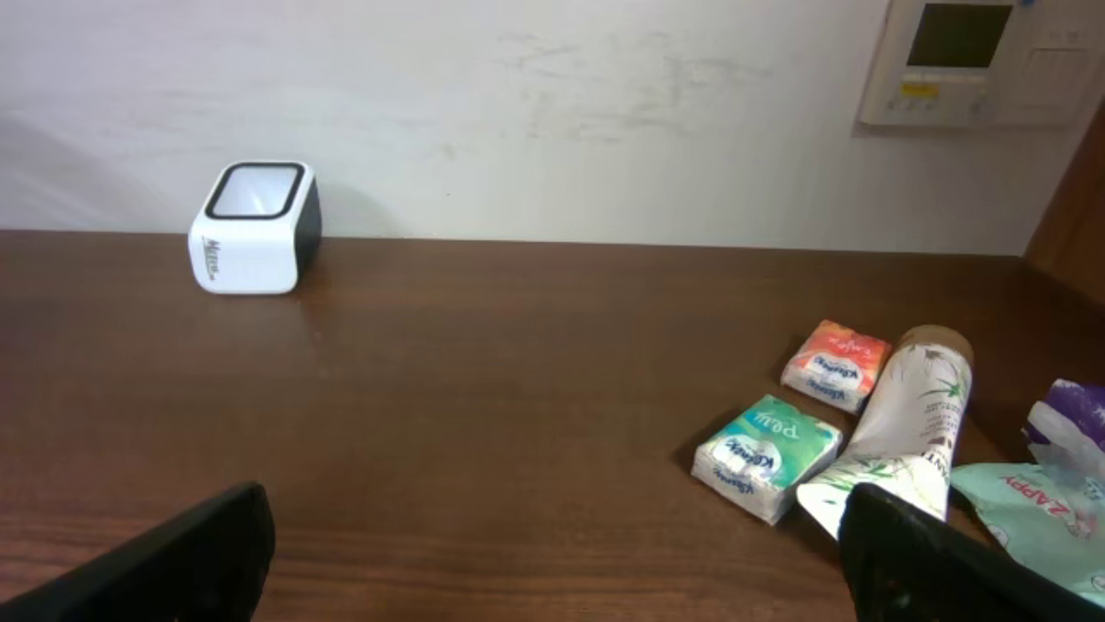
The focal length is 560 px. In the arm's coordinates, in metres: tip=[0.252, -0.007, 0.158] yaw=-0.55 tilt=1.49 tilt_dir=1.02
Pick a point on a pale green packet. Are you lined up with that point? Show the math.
Pale green packet: pixel (1022, 508)
Where the gripper would land, going straight down: below the picture
Error right in the picture ≈ 0.245 m
Error up in the picture ≈ 0.134 m
Picture right, in the arm's axes = (cos(yaw), sin(yaw)) = (cos(-0.55), sin(-0.55)) = (0.853, -0.523)
Picture up, in the arm's axes = (-sin(yaw), cos(yaw)) = (0.523, 0.853)
Move = error right * picture right + error up * picture up = 0.245 * (0.853, -0.523) + 0.134 * (0.523, 0.853) = (0.279, -0.014) m
Goal = tip + move = (0.252, -0.007) + (0.279, -0.014) = (0.531, -0.021) m
Distance to move = sqrt(0.279^2 + (-0.014)^2) = 0.279 m
Lined up (within 0.02 m)? 0.279 >= 0.02, so no
